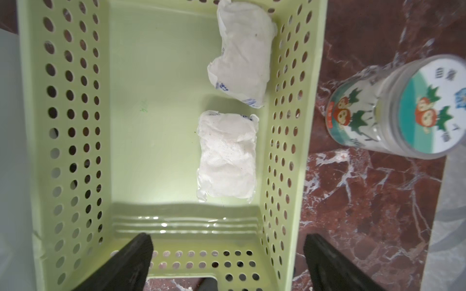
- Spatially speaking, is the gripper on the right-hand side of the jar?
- no
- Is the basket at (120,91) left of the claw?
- yes
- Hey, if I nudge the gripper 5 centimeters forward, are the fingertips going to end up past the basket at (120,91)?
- no
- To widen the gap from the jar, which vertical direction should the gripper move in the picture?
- down
